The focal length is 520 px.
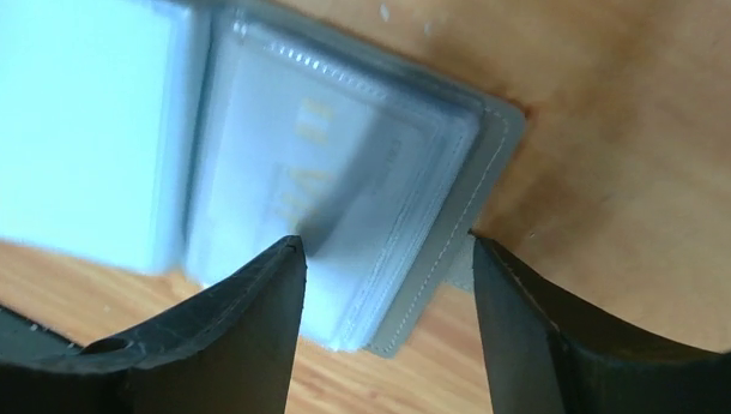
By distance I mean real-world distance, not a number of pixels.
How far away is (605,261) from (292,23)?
0.348 ft

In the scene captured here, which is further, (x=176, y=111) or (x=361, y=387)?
(x=361, y=387)

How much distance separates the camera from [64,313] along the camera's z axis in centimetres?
23.7

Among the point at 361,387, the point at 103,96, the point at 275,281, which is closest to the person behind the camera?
the point at 275,281

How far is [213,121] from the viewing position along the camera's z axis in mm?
137

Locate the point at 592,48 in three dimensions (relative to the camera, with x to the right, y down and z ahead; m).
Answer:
(0.051, -0.035, 0.111)

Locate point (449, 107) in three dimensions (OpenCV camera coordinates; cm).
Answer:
(2.0, -2.4, 12.2)

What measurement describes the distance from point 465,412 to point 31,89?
0.582 feet

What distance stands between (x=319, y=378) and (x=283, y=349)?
0.10 m

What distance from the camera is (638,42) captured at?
0.354 ft

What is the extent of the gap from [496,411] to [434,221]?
0.163 feet

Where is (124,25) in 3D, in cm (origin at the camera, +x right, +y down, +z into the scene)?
(-5.7, -4.3, 12.2)

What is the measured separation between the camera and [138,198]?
0.15 metres

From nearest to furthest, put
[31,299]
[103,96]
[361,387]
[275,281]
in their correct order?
[275,281]
[103,96]
[361,387]
[31,299]

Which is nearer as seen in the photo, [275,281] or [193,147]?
[275,281]

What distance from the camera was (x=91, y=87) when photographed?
132 millimetres

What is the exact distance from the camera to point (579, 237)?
140 millimetres

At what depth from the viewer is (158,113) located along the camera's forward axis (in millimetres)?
135

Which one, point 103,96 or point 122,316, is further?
point 122,316

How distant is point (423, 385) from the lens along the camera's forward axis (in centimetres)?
19.6

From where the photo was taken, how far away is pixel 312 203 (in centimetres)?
14.4

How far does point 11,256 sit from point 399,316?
0.553 ft

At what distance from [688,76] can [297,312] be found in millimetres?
110
